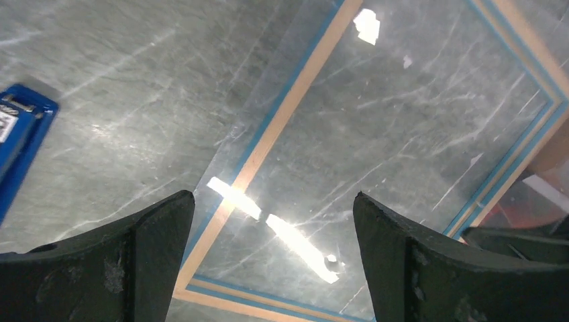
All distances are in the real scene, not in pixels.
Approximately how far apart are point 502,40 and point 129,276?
408 millimetres

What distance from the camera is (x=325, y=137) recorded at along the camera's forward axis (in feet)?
1.001

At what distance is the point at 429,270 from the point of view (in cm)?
7.1

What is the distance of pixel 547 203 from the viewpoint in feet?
1.394

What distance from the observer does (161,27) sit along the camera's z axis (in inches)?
9.00

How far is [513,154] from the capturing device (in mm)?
390

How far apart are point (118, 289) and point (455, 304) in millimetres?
87

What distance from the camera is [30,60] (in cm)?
21.4

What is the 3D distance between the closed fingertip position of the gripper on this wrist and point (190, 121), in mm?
148

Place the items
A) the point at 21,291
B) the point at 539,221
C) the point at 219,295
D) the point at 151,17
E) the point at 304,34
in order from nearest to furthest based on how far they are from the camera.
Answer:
the point at 21,291 → the point at 151,17 → the point at 304,34 → the point at 219,295 → the point at 539,221

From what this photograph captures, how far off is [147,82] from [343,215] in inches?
9.94

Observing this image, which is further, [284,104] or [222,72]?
[284,104]

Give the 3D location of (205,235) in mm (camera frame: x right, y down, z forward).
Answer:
(-84, 78, 311)

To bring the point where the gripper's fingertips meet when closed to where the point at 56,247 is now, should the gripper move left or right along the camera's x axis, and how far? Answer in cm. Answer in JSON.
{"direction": "left", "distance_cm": 5.6}

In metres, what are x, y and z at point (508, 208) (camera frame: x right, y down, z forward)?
(0.330, 0.068, 0.420)

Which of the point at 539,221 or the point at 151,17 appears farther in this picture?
the point at 539,221

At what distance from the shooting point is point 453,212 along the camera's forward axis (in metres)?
0.405

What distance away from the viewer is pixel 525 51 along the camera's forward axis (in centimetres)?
33.3

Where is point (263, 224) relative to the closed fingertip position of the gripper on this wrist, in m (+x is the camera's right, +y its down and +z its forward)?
(-0.017, 0.052, 0.176)

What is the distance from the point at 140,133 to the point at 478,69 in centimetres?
36.2

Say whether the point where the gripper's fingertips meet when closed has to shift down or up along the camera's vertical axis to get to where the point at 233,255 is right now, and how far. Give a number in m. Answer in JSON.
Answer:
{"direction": "down", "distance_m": 0.088}

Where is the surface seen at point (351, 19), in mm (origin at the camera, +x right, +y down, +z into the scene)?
(63, -132, 266)

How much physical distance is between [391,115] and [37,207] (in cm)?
35.5

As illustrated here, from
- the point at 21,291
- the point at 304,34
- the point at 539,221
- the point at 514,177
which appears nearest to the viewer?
the point at 21,291

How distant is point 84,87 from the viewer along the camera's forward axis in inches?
9.06

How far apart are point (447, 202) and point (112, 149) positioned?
0.406 metres

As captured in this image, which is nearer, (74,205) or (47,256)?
(47,256)
